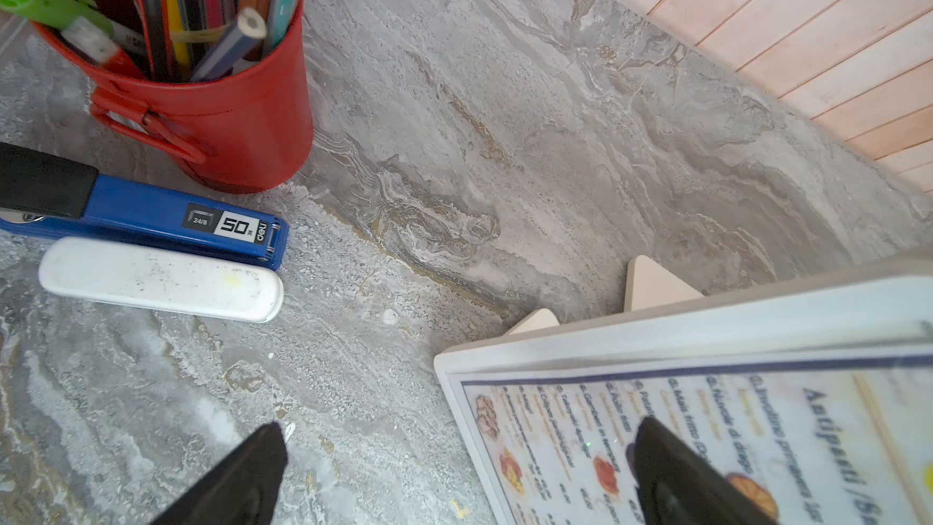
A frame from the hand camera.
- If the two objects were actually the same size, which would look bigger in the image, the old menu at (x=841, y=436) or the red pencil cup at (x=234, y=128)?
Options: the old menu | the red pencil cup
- the old menu
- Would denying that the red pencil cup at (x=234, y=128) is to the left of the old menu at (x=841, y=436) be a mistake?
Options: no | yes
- yes
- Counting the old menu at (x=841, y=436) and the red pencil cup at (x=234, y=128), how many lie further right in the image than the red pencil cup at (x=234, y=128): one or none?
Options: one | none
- one
